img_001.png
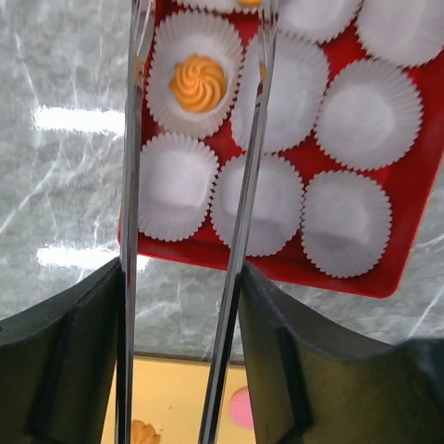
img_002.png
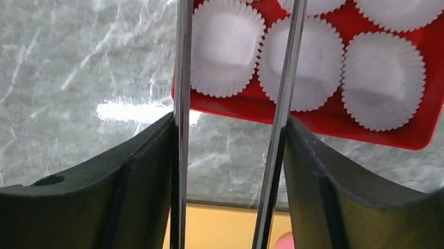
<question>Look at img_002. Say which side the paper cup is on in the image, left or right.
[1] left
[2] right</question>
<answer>2</answer>
